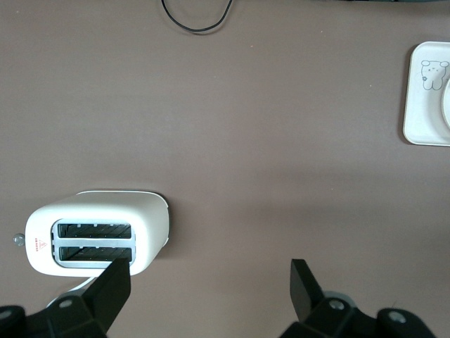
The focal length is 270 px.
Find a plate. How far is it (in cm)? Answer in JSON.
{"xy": [425, 127], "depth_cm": 60.4}
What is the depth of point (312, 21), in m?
0.59
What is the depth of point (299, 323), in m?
0.09
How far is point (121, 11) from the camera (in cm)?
59.2
